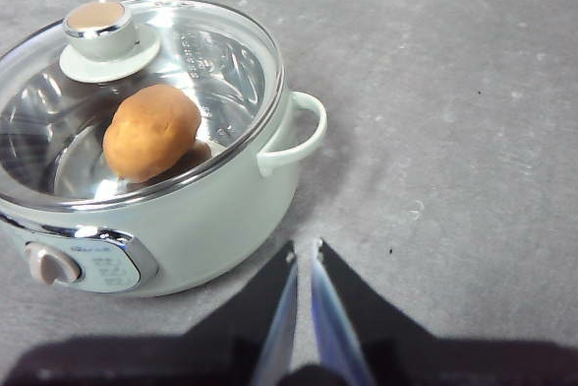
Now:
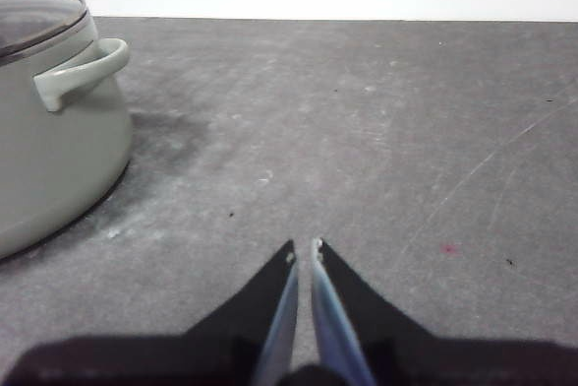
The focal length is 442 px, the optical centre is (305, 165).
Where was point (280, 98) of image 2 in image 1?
[421, 98]
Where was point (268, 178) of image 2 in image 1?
[420, 211]
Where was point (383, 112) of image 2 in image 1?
[532, 135]
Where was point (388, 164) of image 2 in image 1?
[538, 211]
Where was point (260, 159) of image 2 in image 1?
[410, 183]
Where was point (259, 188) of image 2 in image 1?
[412, 222]
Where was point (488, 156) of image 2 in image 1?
out of view
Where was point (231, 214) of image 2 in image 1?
[390, 250]
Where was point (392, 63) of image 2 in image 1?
[540, 57]
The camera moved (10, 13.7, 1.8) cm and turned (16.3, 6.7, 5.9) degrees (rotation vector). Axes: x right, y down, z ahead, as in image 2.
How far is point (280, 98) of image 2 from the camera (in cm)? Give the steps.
In image 1: (421, 98)
Lens distortion: small
Without the rotation = (421, 98) rotated by (-16.3, -6.7, -5.9) degrees = (366, 216)
Parallax in y = 216 - 98 = 118 px
Pixels from centre = 216 - 165 = 51 px
Depth = (focal length * move down - pixels from centre * move ahead) / parallax = (442 * 13.7 - 51 * 1.8) / 118 = (6055.4 - 91.8) / 118 = 5963.6 / 118 = 50.5 cm
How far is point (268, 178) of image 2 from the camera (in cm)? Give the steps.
In image 1: (420, 211)
Lens distortion: small
Without the rotation = (420, 211) rotated by (-16.3, -6.7, -5.9) degrees = (383, 332)
Parallax in y = 332 - 178 = 154 px
Pixels from centre = 332 - 165 = 167 px
Depth = (focal length * move down - pixels from centre * move ahead) / parallax = (442 * 13.7 - 167 * 1.8) / 154 = (6055.4 - 300.6) / 154 = 5754.8 / 154 = 37.4 cm
